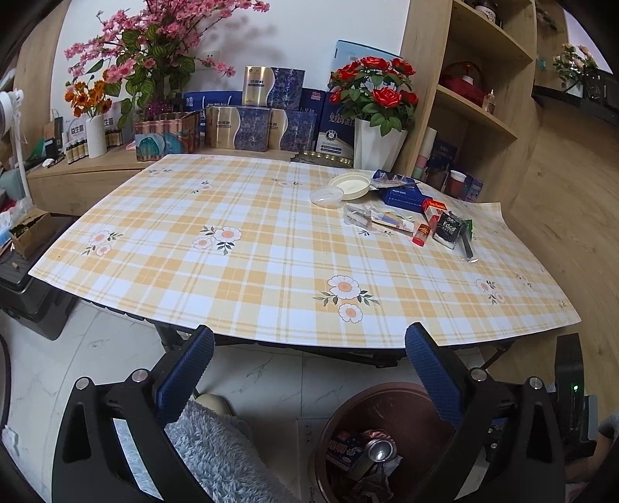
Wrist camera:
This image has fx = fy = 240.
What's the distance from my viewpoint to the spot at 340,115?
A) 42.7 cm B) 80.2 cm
B
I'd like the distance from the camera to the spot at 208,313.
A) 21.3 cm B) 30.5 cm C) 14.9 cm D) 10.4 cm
A
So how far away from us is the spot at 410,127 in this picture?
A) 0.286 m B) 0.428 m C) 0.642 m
C
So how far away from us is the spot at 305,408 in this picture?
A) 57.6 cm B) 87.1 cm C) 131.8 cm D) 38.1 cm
A
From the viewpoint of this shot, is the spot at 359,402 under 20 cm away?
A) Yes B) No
B
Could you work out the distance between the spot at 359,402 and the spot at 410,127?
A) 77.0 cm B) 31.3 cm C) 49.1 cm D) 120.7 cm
A
